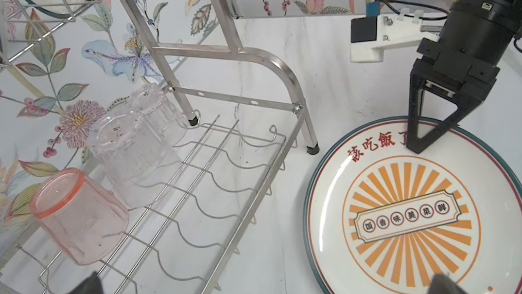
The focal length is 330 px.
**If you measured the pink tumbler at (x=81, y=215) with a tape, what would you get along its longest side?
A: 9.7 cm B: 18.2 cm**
A

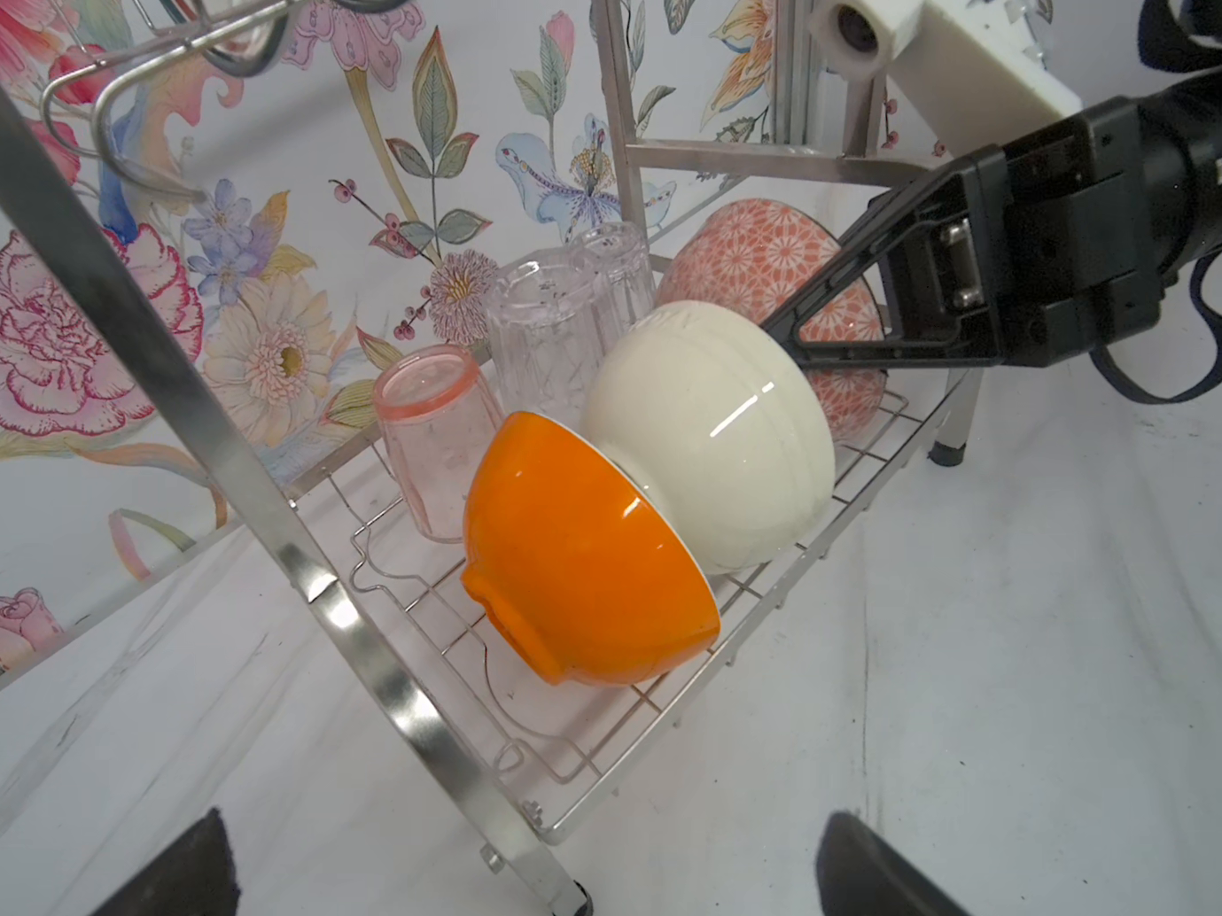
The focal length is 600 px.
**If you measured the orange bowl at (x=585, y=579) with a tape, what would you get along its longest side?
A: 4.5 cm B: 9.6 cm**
B

